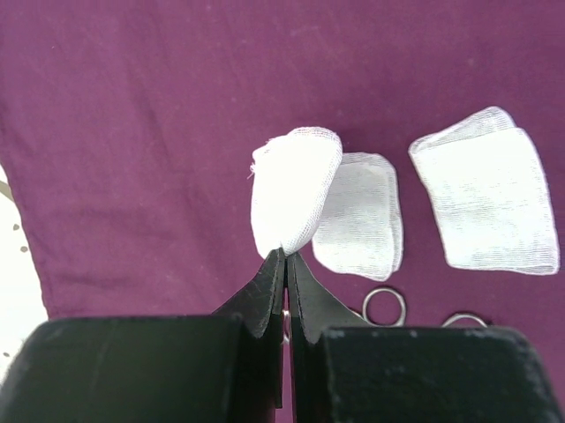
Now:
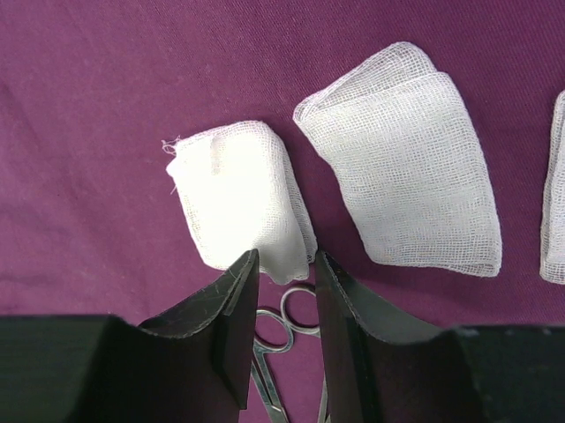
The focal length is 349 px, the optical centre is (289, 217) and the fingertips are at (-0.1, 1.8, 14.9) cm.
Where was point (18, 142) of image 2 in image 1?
[151, 157]
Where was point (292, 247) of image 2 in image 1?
[384, 252]
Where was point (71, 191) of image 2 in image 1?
[187, 200]
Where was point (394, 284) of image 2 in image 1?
[466, 285]
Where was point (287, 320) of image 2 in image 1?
[366, 319]
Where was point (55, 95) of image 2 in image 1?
[194, 122]
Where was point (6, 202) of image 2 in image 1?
[118, 207]
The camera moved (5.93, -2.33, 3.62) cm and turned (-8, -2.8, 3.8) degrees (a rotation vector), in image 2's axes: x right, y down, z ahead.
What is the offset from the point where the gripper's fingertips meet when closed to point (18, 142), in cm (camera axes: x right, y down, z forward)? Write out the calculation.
In image 1: (151, 157)
Lens distortion: small
Without the rotation = (151, 157) rotated by (8, 2.8, -3.8) degrees = (161, 116)
Shift in x = 161 - 18 = 143 px
Pixels from centre = 161 - 289 = -128 px
Depth = (focal length × move right - pixels from centre × move ahead) / shift = (349 × 5.93 - (-128) × 3.62) / 143 = (2069.57 - (-463.36)) / 143 = 2532.93 / 143 = 17.7 cm
Right of the camera ≈ -14.0 cm
Down from the camera ≈ -3.9 cm
Offset = (right, down, depth) - fingertips = (-14.0, -3.9, 17.7) - (-0.1, 1.8, 14.9) = (-13.9, -5.7, 2.8) cm
Between the fingers? no
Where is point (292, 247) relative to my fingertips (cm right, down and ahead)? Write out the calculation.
In image 1: (384, 252)
Lens distortion: small
Without the rotation = (384, 252) rotated by (8, 2.8, -3.8) degrees = (403, 196)
Shift in x = 403 - 292 = 111 px
Pixels from centre = 403 - 289 = 114 px
Depth = (focal length × move right - pixels from centre × move ahead) / shift = (349 × 5.93 - 114 × 3.62) / 111 = (2069.57 - 412.68) / 111 = 1656.89 / 111 = 14.9 cm
Right of the camera = (x - centre x) × depth / focal length = (292 - 289) × 14.9 / 349 = 0.1 cm
Down from the camera = (y - centre y) × depth / focal length = (247 - 217) × 14.9 / 349 = 1.3 cm
Offset = (right, down, depth) - fingertips = (0.1, 1.3, 14.9) - (-0.1, 1.8, 14.9) = (0.2, -0.5, 0.0) cm
Between the fingers? yes
